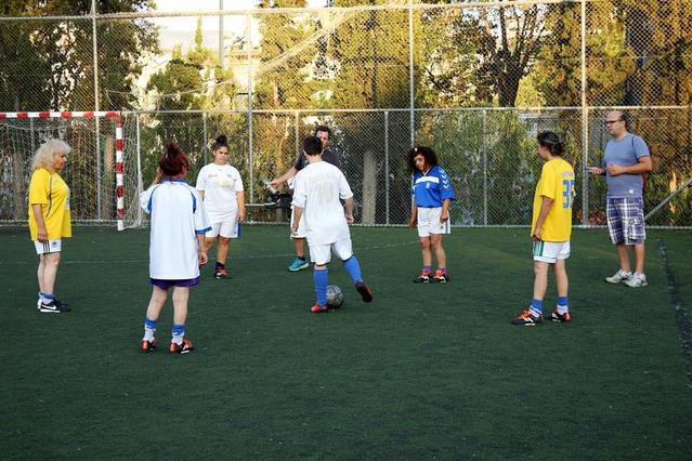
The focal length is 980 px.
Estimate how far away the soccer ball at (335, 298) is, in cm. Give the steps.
Endpoints: (335, 284), (335, 309)
Actual size: about 24.0 cm
Size in the image = 309 - 284 = 25 px
Depth = focal length * actual size / size in the image = 980 * 24.0 / 25 = 940.8 cm
